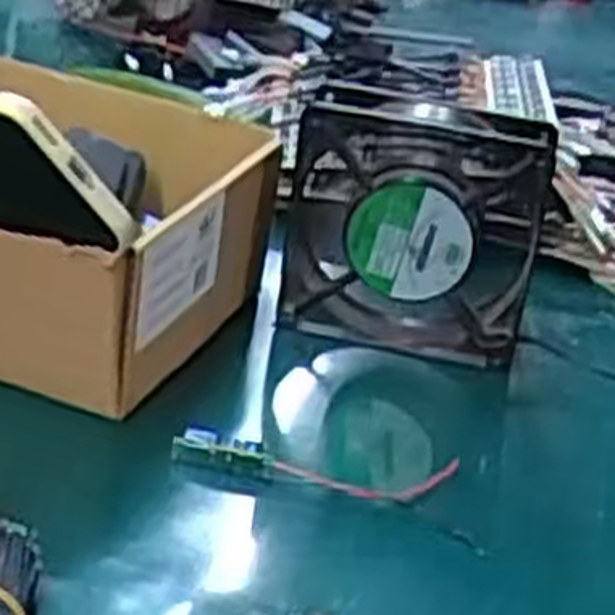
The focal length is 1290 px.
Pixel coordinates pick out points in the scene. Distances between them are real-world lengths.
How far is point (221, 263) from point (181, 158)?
0.314ft

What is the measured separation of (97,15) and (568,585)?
2.448ft

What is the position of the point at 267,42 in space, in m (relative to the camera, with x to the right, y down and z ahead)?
(-0.032, -0.208, 1.008)

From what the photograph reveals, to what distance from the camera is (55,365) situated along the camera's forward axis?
0.557 metres

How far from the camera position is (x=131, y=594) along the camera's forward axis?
1.497ft

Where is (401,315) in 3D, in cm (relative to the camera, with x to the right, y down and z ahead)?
(4.7, 0.4, 65.4)

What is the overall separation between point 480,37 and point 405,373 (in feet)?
2.633

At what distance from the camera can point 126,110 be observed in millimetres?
669

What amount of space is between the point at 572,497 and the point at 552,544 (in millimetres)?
35

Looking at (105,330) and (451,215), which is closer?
(105,330)

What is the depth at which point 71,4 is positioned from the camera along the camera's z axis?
1.076 meters

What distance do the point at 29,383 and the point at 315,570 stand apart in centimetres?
16.8

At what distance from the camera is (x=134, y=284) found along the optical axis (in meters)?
0.524

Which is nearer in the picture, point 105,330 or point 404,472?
point 105,330

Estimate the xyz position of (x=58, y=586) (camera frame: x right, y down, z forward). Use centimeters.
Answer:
(-8.8, 9.9, 45.8)

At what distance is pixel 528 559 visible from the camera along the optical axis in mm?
503

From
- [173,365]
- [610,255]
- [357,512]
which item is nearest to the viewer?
[357,512]

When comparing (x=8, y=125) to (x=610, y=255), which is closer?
(x=8, y=125)

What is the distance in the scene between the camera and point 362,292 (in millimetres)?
648

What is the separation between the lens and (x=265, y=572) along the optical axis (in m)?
0.468

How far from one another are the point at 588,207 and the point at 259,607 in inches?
14.18

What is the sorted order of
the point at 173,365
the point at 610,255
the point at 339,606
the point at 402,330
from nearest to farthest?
the point at 339,606, the point at 173,365, the point at 402,330, the point at 610,255

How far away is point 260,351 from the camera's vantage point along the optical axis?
2.135ft
